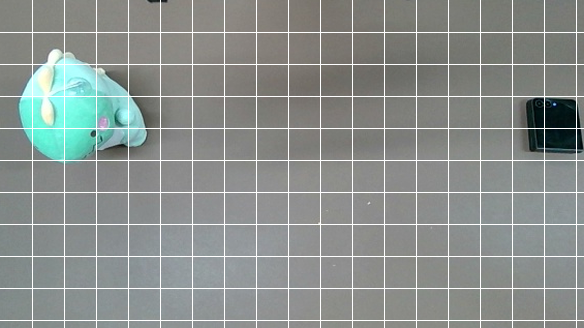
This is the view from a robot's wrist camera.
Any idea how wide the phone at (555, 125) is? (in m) roughly 0.076 metres
